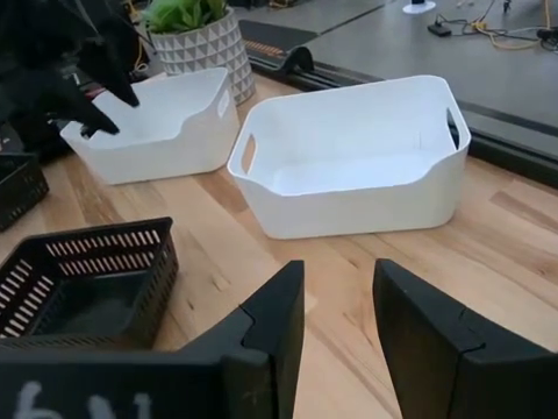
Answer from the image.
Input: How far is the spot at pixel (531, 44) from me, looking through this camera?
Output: Around 2270 millimetres.
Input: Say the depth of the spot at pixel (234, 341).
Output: It's about 63 millimetres away.
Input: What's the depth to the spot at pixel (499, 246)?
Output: It's 297 millimetres away.
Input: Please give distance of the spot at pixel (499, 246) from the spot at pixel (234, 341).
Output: Best guess: 299 millimetres.
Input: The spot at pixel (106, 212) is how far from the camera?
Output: Roughly 469 millimetres.
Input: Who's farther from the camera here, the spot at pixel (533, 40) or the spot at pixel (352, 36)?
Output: The spot at pixel (352, 36).
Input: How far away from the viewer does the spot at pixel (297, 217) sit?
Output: Depth: 331 millimetres.
